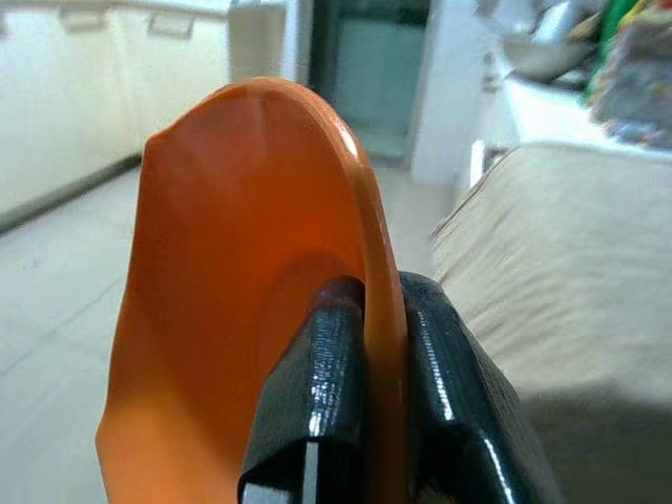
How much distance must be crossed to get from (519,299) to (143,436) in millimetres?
209

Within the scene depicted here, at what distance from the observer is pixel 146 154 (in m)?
0.17

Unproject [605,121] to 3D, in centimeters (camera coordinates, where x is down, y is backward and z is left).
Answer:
(-16.1, -52.3, -32.3)

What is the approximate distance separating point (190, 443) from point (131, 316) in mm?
63

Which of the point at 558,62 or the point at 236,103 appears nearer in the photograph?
the point at 236,103

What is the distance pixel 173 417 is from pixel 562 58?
832mm

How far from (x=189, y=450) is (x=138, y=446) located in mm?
24

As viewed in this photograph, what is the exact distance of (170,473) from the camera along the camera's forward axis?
0.17 m

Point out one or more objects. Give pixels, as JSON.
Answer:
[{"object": "round orange plastic plate", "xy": [242, 303]}]

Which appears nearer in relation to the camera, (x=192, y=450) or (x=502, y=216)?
(x=192, y=450)

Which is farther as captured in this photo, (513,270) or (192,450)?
(513,270)

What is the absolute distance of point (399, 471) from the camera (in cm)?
6.1

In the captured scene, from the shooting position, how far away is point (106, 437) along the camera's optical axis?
18.3cm

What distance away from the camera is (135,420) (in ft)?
0.60

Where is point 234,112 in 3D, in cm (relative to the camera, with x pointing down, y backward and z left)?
(-4.1, -12.6, 3.1)

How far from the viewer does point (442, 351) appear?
0.204ft

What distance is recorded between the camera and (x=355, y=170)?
0.240 ft

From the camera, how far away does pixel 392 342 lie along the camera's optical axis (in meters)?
0.07
